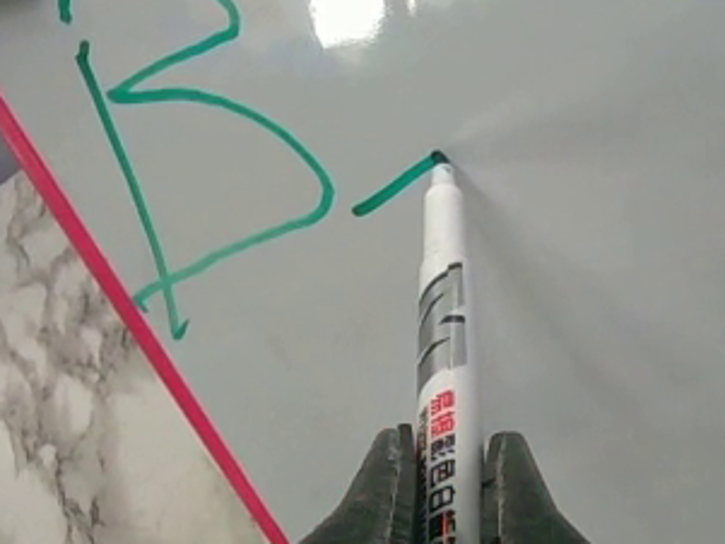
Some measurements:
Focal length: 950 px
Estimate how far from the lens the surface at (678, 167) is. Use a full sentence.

In camera coordinates, the surface at (678, 167) has a depth of 0.182 m.

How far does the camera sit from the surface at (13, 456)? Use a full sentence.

The distance from the camera to the surface at (13, 456) is 0.503 m.

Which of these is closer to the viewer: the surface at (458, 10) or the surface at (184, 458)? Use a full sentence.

Looking at the surface at (458, 10) and the surface at (184, 458), the camera sits closer to the surface at (458, 10).

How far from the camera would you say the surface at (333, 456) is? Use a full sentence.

The surface at (333, 456) lies at roughly 0.259 m from the camera.

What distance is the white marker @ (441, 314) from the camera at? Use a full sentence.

The scene depth at the white marker @ (441, 314) is 0.160 m.

